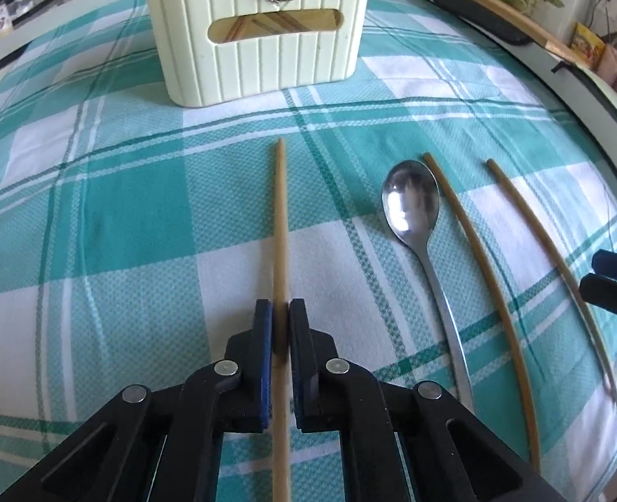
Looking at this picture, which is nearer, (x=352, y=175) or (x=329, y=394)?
(x=329, y=394)

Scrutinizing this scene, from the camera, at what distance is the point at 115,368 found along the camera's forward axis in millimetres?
107

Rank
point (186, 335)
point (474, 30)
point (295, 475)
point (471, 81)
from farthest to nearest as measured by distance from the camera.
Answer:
point (474, 30), point (471, 81), point (186, 335), point (295, 475)

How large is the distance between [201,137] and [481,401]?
0.224m

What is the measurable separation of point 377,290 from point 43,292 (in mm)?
179

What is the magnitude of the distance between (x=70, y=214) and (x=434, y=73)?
0.348 metres

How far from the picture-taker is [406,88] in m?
0.230

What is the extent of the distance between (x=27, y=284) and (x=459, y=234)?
25.8 centimetres

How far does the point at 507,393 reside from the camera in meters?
0.118

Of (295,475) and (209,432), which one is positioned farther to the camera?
(295,475)

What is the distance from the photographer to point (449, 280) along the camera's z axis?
145 mm

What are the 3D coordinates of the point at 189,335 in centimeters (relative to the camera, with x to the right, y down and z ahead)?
(-5.1, 3.8, 12.0)

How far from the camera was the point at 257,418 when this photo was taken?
66 mm

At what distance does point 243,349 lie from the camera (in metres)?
0.090

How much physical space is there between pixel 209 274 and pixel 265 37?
158 millimetres

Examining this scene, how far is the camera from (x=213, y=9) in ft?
0.420

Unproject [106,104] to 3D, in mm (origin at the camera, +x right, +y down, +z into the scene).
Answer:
(-170, -124, 189)

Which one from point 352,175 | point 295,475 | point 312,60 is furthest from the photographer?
point 312,60

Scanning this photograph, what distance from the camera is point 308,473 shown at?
98 millimetres

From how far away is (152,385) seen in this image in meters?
0.107

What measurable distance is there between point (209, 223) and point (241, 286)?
3.9cm

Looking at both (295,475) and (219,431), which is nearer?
(219,431)

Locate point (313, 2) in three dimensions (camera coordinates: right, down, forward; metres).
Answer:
(0.008, -0.164, 0.148)
